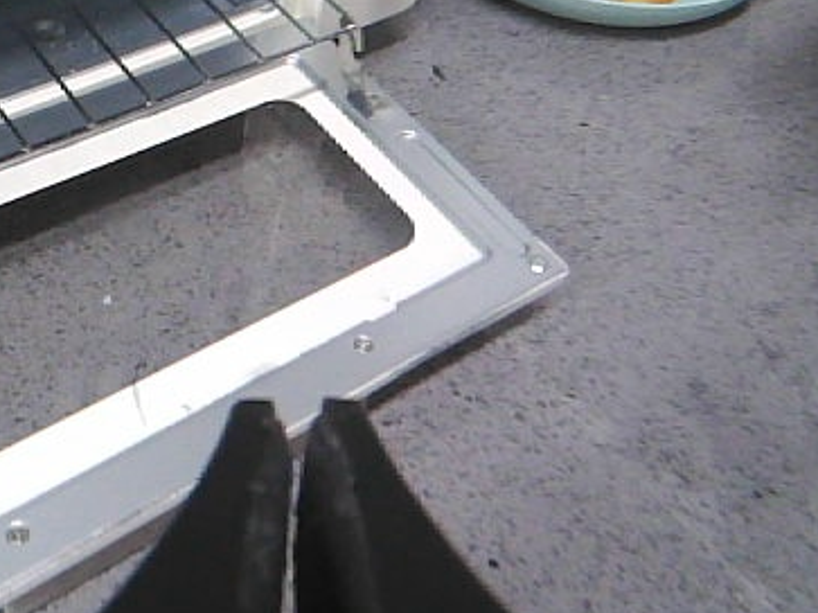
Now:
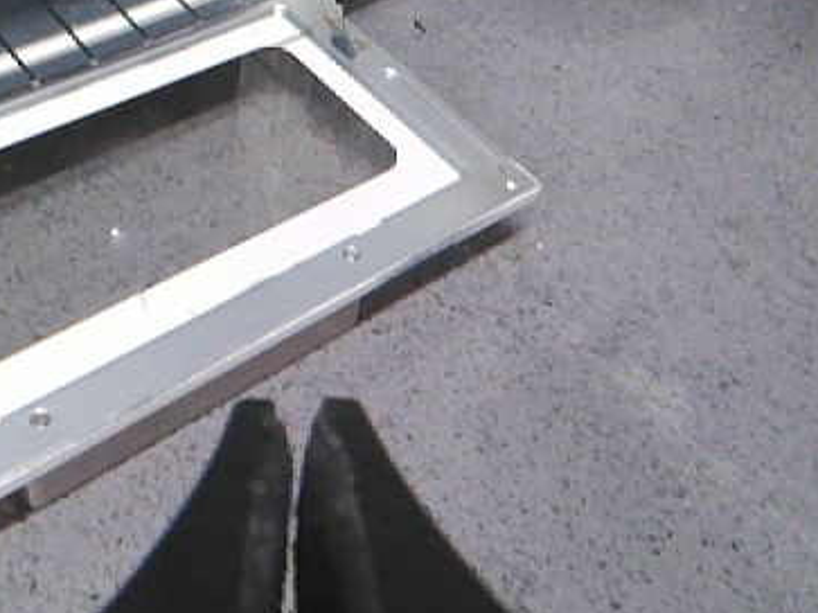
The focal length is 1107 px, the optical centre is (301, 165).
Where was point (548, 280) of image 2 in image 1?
[572, 368]
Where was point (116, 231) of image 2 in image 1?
[108, 298]
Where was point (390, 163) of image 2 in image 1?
[407, 237]
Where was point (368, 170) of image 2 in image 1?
[382, 237]
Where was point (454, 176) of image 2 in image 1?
[474, 256]
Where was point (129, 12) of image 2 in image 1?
[126, 61]
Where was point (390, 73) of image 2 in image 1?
[409, 135]
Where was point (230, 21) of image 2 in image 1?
[239, 76]
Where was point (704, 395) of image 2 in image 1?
[737, 506]
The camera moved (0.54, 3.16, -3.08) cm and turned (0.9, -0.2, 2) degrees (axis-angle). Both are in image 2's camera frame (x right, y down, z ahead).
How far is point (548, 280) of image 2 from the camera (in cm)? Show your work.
Same point in image 1: (572, 368)
Lens distortion: small
With the camera's turn undone = (572, 368) rotated by (-0.9, 0.2, -2) degrees = (584, 377)
Disparity in y = 377 - 280 = 97 px
Pixels from centre = 377 - 165 = 212 px
Depth = (focal length · move down - pixels from centre · move ahead) / disparity = (1107 · 3.16 - 212 · (-3.08)) / 97 = (3498.12 - (-652.96)) / 97 = 4151.08 / 97 = 42.8 cm
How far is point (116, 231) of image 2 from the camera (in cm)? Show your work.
Same point in image 1: (108, 298)
Lens distortion: small
With the camera's turn undone = (108, 298) rotated by (-0.9, 0.2, -2) degrees = (117, 322)
Disparity in y = 322 - 231 = 91 px
Pixels from centre = 322 - 165 = 157 px
Depth = (focal length · move down - pixels from centre · move ahead) / disparity = (1107 · 3.16 - 157 · (-3.08)) / 91 = (3498.12 - (-483.56)) / 91 = 3981.68 / 91 = 43.8 cm
